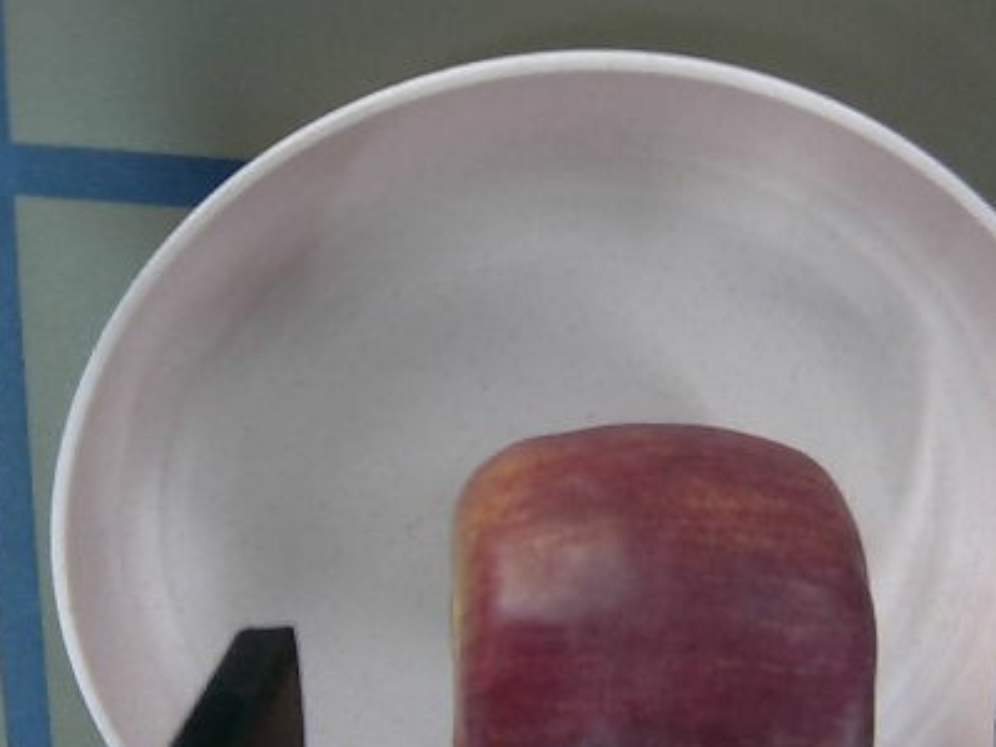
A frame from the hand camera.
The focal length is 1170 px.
What distance along the pointing axis separates the jaws from the apple seen at column 668, row 613? In cm, please.
=> 0.7 cm
How far in front of the end effector tip, along its axis, is the bowl seen at column 506, row 250?
A. 6.6 cm B. 2.0 cm C. 1.1 cm D. 3.6 cm
=> A
Vertically, in the gripper's view, how far is the apple seen at column 668, row 613 from the jaws' center line? In cm, please.
=> up 0.3 cm
Are the gripper and the bowl seen at column 506, row 250 aligned to within 2 cm?
A. Yes B. No
=> B
